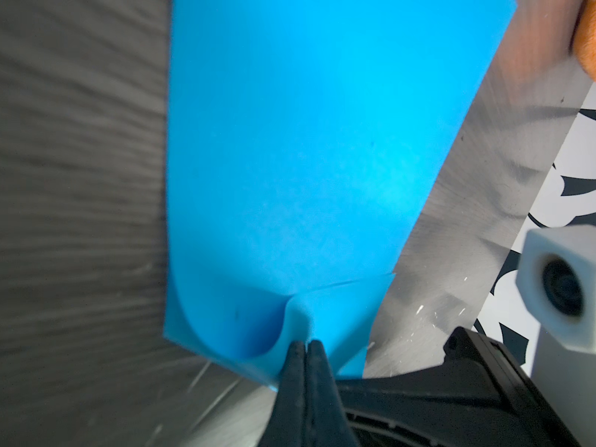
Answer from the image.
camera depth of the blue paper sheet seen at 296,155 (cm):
6
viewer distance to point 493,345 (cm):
13
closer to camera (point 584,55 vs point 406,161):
point 406,161
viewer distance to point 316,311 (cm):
9
